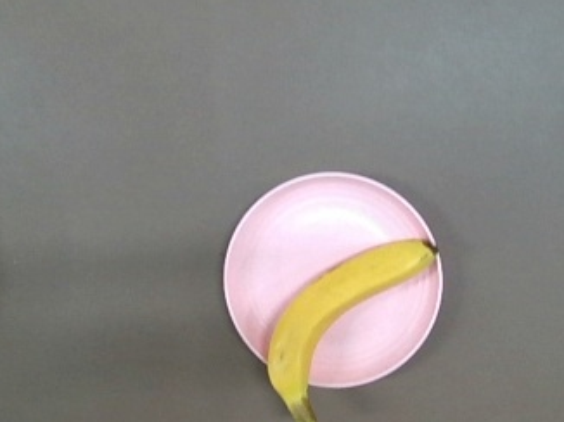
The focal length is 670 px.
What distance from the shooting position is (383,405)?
0.636 metres

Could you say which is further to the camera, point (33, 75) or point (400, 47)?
point (33, 75)

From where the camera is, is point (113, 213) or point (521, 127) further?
point (113, 213)

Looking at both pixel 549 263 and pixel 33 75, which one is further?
pixel 33 75

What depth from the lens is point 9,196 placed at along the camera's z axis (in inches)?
25.95

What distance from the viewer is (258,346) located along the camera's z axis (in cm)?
62.5

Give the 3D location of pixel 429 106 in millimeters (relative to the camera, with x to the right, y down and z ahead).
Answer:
(133, -94, 600)

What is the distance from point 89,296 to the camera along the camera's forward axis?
0.661 m

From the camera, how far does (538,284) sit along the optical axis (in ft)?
1.985

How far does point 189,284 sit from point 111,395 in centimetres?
14.0

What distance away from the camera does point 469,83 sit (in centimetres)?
59.3

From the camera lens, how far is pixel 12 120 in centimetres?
65.0

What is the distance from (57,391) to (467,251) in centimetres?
42.6

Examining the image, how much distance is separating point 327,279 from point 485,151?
7.18 inches

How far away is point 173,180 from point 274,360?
0.192m

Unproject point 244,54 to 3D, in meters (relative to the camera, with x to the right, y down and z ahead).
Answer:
(-0.034, -0.144, 0.615)

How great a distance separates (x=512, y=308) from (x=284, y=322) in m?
0.210

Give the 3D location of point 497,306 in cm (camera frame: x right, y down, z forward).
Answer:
(19.8, 8.8, 61.2)

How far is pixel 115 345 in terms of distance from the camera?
0.663m

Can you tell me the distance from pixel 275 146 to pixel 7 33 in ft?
0.918

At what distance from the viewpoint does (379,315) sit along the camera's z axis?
62.0 centimetres
